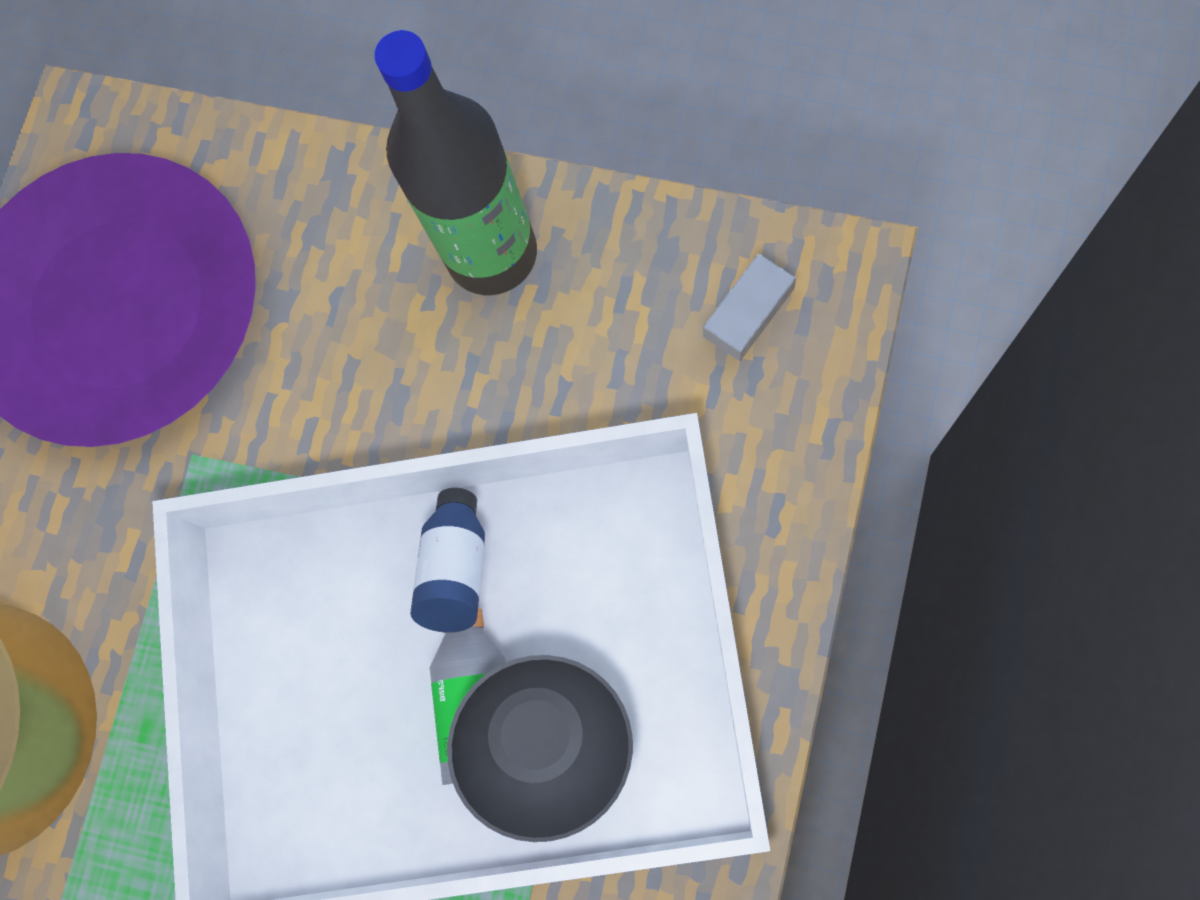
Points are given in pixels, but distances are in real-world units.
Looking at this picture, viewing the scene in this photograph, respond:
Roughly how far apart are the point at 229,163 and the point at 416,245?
0.18 metres

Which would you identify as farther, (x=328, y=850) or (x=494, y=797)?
(x=328, y=850)

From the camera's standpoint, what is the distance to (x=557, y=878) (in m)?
0.83

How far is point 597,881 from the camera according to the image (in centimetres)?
90.6

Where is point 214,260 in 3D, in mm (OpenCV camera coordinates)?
(-315, -155, 1036)

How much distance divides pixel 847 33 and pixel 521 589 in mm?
1211

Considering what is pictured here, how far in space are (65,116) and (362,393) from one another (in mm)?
373

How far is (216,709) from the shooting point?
95.3 centimetres

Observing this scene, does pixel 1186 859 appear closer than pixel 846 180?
Yes

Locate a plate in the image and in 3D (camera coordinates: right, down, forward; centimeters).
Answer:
(118,298), at (-39.6, -12.5, 104.2)

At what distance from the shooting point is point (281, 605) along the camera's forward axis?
96.8 cm

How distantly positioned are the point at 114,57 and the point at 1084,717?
1777 millimetres

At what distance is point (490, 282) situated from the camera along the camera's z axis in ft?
3.25

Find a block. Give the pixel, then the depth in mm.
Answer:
[749,307], 968 mm

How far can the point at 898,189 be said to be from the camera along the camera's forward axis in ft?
5.84

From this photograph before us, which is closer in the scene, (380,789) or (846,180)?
(380,789)

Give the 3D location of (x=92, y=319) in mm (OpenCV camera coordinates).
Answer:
(-417, -107, 1040)

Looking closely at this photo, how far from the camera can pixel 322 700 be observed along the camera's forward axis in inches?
37.35

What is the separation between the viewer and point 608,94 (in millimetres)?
1854
